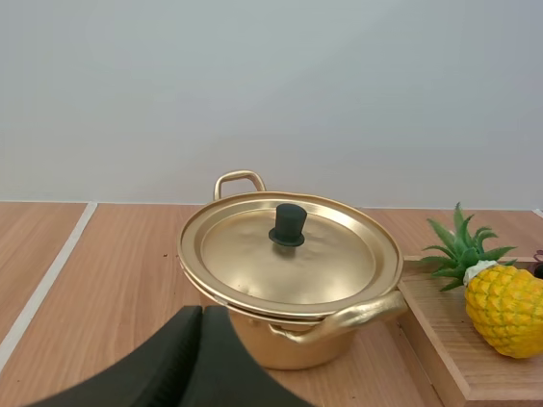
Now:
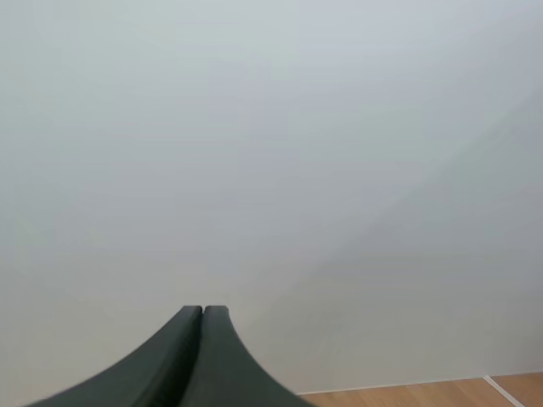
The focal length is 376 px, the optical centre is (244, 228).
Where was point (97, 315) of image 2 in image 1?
[61, 68]
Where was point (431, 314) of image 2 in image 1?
[498, 120]
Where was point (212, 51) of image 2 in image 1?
out of view
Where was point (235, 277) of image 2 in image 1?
[251, 29]
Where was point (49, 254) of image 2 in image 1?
out of view
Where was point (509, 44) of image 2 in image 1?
out of view
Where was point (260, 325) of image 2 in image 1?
[278, 108]
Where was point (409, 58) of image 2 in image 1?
out of view
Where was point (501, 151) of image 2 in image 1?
out of view
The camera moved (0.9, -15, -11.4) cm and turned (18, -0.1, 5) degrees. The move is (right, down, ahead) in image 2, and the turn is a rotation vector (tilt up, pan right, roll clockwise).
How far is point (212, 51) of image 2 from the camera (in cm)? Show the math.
Same point in image 1: out of view, so can't triangulate
Depth by eye: about 46.3 cm
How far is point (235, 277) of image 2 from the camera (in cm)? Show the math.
Same point in image 1: (251, 29)
Lens distortion: small
With the camera's turn undone = (251, 29) rotated by (-18, 0.1, -5) degrees = (240, 162)
Disparity in y = 162 - 277 = -115 px
Pixels from centre = 162 - 228 = -66 px
Depth = (focal length * move down - pixels from centre * move ahead) / disparity = (376 * (-15) - (-66) * (-11.4)) / (-115) = (-5640 - 752.4) / (-115) = -6392.4 / (-115) = 55.6 cm
